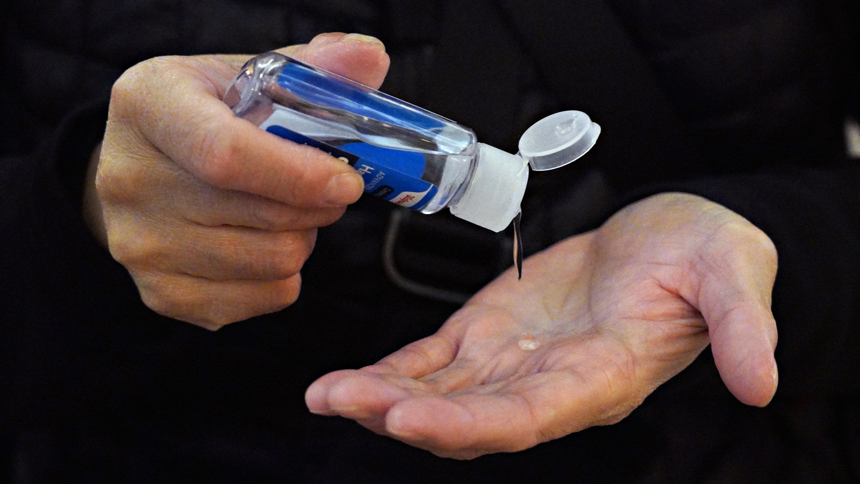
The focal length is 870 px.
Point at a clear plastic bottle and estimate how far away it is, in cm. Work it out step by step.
Location: (402, 140)
Opposite edges: (227, 91), (575, 158)
Apparent size = sqrt((575 - 227)^2 + (158 - 91)^2) = 354 px
True size: about 9.7 cm
Depth = focal length * true size / apparent size = 870 * 9.7 / 354 = 23.8 cm
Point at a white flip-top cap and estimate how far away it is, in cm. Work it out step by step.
Location: (514, 171)
Opposite edges: (458, 216), (587, 115)
Apparent size = sqrt((587 - 458)^2 + (216 - 115)^2) = 164 px
True size: about 4.8 cm
Depth = focal length * true size / apparent size = 870 * 4.8 / 164 = 25.5 cm
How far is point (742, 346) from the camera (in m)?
0.222
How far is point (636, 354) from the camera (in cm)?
24.9
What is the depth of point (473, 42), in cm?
31.1
